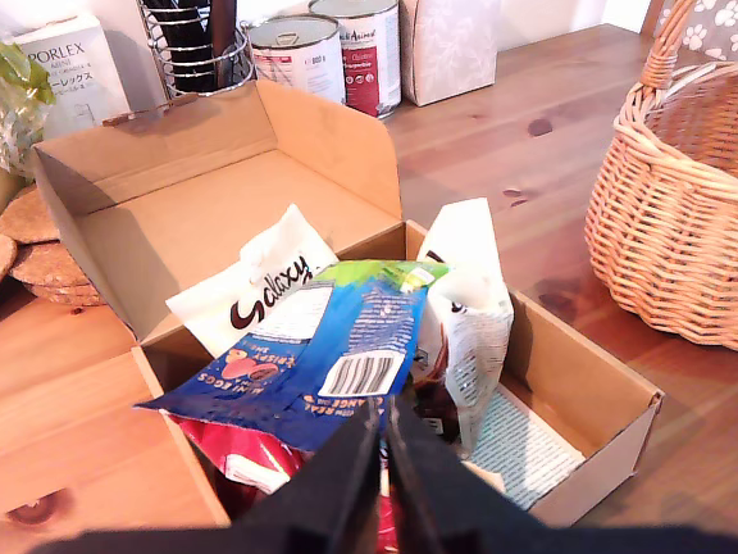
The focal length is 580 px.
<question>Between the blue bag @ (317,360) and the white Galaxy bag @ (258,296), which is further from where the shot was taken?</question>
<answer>the white Galaxy bag</answer>
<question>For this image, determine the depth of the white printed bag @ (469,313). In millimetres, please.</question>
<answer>approximately 296 millimeters</answer>
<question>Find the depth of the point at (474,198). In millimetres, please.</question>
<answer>approximately 545 millimeters</answer>
